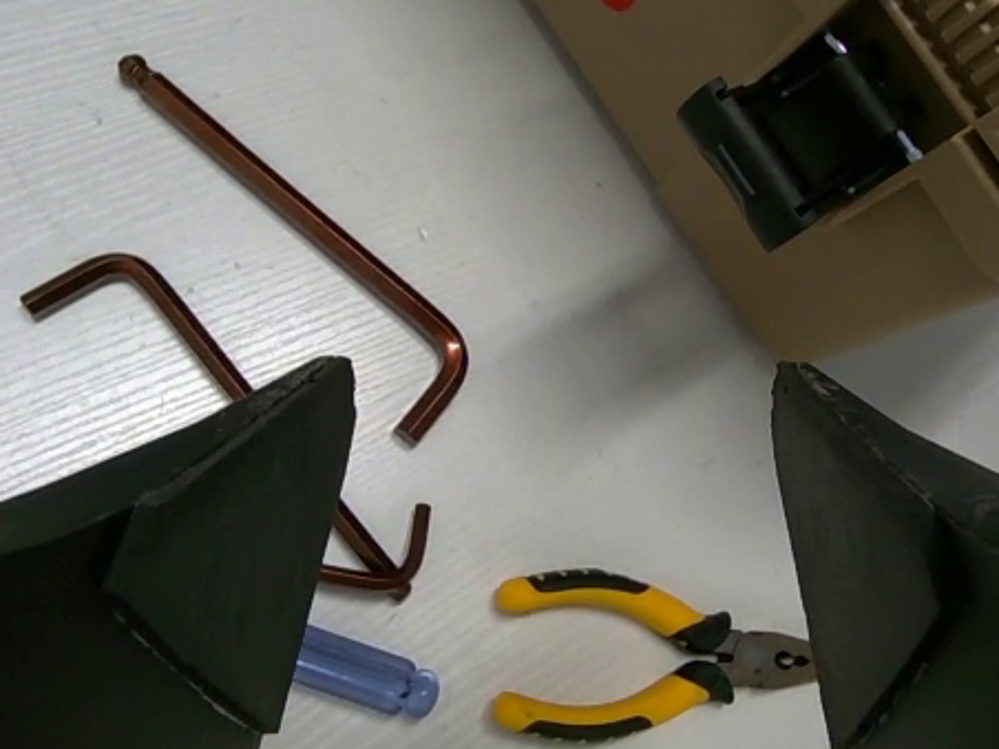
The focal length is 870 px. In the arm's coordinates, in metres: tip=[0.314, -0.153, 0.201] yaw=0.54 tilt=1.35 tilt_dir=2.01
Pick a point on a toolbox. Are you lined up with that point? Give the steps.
Toolbox: pixel (960, 142)
Where the gripper would land, going straight down: (351, 534)
Error right in the picture ≈ 0.125 m
Error up in the picture ≈ 0.093 m
Picture right, in the arm's axes = (cos(yaw), sin(yaw)) = (cos(0.54), sin(0.54)) = (0.858, 0.514)
Picture up, in the arm's axes = (-sin(yaw), cos(yaw)) = (-0.514, 0.858)
Move = error right * picture right + error up * picture up = 0.125 * (0.858, 0.514) + 0.093 * (-0.514, 0.858) = (0.059, 0.144) m
New position = tip + move = (0.314, -0.153) + (0.059, 0.144) = (0.373, -0.009) m
Length of the move = sqrt(0.059^2 + 0.144^2) = 0.156 m
Lined up (within 0.02 m)? 0.156 >= 0.02, so no
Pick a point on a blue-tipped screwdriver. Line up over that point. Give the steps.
Blue-tipped screwdriver: pixel (363, 677)
Where the gripper would land, going straight down: (351, 534)
Error right in the picture ≈ 0.009 m
Error up in the picture ≈ -0.045 m
Picture right, in the arm's axes = (cos(yaw), sin(yaw)) = (cos(0.54), sin(0.54)) = (0.858, 0.514)
Picture up, in the arm's axes = (-sin(yaw), cos(yaw)) = (-0.514, 0.858)
Move = error right * picture right + error up * picture up = 0.009 * (0.858, 0.514) + (-0.045) * (-0.514, 0.858) = (0.031, -0.034) m
New position = tip + move = (0.314, -0.153) + (0.031, -0.034) = (0.345, -0.187) m
Length of the move = sqrt(0.031^2 + (-0.034)^2) = 0.046 m
Lined up to begin with (within 0.02 m)? 0.046 >= 0.02, so no
